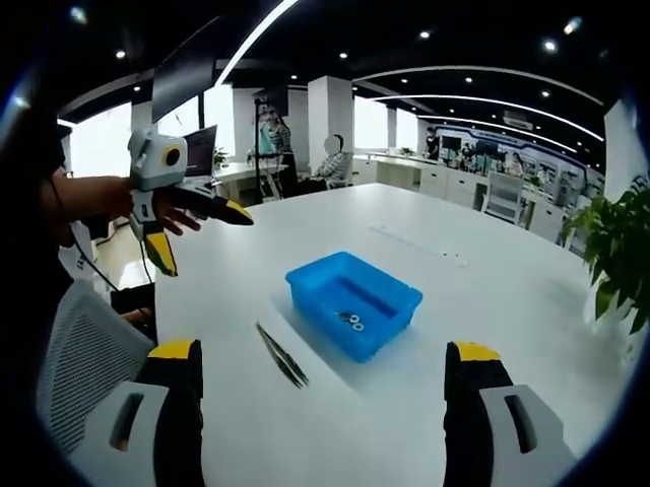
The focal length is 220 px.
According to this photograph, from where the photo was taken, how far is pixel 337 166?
7.607 feet

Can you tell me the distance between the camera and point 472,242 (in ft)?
1.72

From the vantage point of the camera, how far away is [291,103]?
3.75 m

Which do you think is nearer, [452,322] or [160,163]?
[160,163]

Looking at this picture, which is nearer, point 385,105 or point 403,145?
point 385,105

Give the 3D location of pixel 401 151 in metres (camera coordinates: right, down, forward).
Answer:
(1.918, -2.462, 4.845)

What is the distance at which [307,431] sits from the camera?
0.15 metres

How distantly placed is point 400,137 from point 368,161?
10.044 ft

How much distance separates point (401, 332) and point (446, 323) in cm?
7.9

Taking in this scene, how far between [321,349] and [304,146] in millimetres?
4635

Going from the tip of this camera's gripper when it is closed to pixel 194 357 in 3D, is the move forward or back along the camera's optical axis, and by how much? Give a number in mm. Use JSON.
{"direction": "back", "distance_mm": 45}

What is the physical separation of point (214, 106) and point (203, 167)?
3.66 metres

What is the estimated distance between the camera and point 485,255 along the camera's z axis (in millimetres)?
462

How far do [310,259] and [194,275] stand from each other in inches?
10.12

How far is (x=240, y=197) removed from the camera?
9.037ft

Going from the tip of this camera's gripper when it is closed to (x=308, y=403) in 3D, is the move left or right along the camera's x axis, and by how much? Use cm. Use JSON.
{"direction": "left", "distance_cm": 2.3}

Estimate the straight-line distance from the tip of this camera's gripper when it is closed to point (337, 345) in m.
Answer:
0.15

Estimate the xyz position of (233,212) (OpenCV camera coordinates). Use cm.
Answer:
(-13.0, -5.0, 27.7)

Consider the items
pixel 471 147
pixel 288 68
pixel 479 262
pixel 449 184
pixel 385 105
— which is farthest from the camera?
pixel 385 105

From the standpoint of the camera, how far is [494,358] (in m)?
0.07

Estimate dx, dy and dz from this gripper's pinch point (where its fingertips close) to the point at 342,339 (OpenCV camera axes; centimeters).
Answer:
(1.6, 4.8, 11.6)

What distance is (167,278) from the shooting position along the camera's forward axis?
37.8 cm

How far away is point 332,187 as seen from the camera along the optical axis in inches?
91.36

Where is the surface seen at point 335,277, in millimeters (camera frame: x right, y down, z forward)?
(17, 53, 382)

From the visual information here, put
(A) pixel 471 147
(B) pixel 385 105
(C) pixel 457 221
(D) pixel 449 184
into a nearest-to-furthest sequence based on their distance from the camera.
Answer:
(C) pixel 457 221
(D) pixel 449 184
(A) pixel 471 147
(B) pixel 385 105

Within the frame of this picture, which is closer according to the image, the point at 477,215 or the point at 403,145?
the point at 477,215

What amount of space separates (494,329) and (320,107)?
14.851 ft
